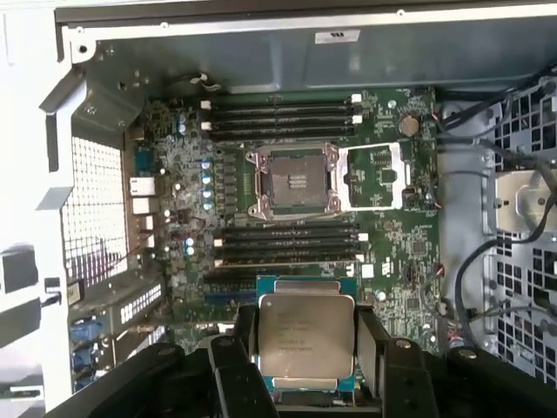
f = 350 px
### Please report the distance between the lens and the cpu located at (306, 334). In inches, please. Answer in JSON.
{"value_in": 6}

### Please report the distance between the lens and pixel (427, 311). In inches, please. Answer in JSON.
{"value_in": 14}

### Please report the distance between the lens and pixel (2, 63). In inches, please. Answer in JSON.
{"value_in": 8}

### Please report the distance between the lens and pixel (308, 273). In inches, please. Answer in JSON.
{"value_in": 14}

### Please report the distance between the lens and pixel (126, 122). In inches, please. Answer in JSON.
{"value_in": 12}

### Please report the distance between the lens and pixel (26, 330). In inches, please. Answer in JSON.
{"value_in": 14}

